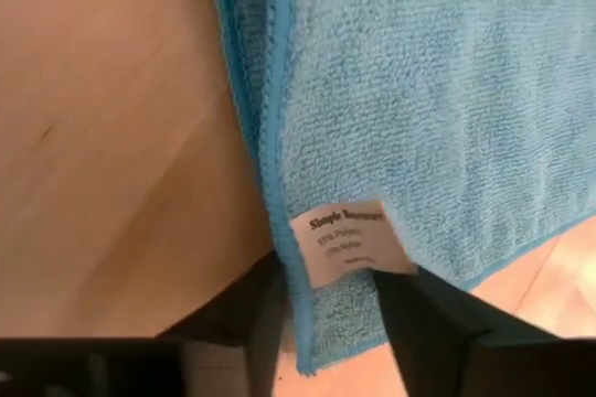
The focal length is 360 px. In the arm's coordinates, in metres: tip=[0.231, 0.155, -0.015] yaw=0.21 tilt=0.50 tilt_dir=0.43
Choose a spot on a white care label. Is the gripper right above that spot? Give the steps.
White care label: pixel (351, 243)
Spot straight below the gripper: (338, 262)
Gap right in the picture ≈ -0.006 m (measured in the arm's xy plane; from this camera angle, the point appears right of the landing spot)
Gap up in the picture ≈ 0.012 m
Picture right, in the arm's axes = (cos(yaw), sin(yaw)) = (cos(0.21), sin(0.21)) = (0.978, 0.208)
Picture up, in the arm's axes = (-sin(yaw), cos(yaw)) = (-0.208, 0.978)
Move = gap right × picture right + gap up × picture up = -0.006 × (0.978, 0.208) + 0.012 × (-0.208, 0.978) = (-0.008, 0.010) m
Target = tip + move = (0.231, 0.155) + (-0.008, 0.010) = (0.223, 0.165) m
Length of the move = √((-0.008)² + 0.010²) = 0.013 m
Lined up (within 0.02 m)? 0.013 < 0.02, so yes
